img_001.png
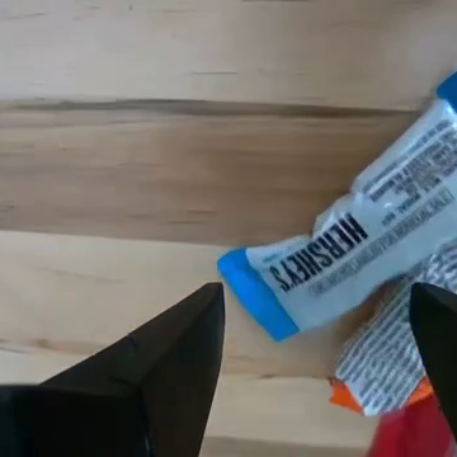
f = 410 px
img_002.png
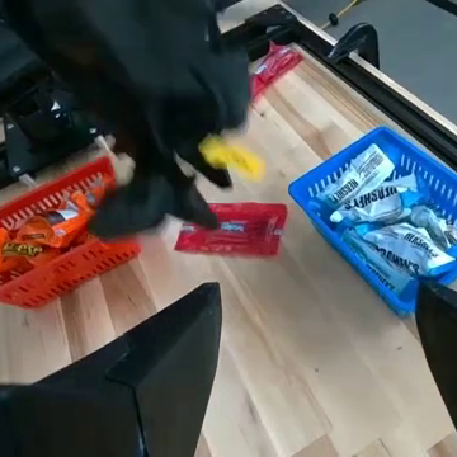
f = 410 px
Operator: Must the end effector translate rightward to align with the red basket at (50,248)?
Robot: no
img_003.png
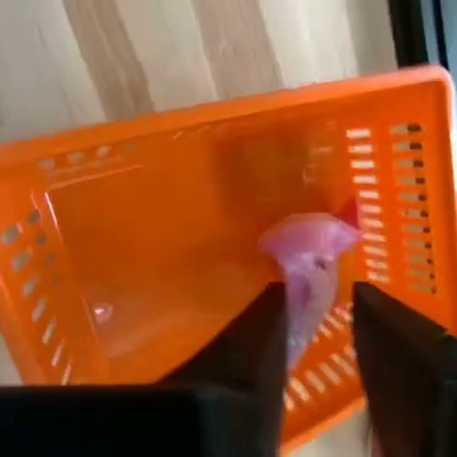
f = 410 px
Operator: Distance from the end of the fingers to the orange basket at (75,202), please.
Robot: approximately 10 centimeters
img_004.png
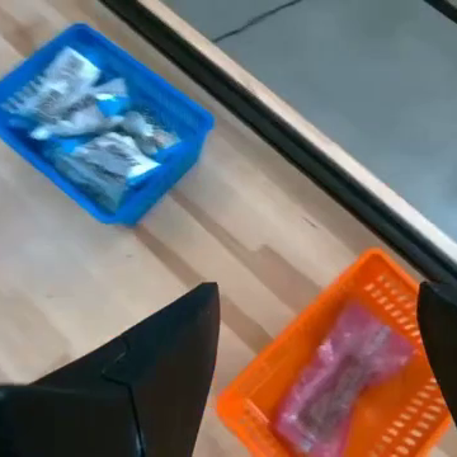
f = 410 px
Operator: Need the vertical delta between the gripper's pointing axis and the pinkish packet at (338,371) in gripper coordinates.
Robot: down: 15 centimeters
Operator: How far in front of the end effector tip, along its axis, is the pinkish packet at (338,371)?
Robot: approximately 16 centimeters
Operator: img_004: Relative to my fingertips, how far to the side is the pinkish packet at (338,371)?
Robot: right: 3 centimeters
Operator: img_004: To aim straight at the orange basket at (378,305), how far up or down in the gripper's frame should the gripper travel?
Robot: down: 11 centimeters
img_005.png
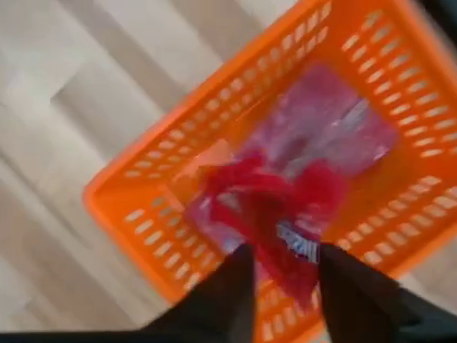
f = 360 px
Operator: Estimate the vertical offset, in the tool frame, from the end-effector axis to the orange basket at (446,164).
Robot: up: 1 centimeter
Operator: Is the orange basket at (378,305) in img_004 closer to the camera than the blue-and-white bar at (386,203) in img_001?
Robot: no
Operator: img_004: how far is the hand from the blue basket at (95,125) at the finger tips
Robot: approximately 28 centimeters
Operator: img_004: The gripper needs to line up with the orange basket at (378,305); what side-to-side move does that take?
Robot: right: 6 centimeters
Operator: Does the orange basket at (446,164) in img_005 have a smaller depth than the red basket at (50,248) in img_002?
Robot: yes
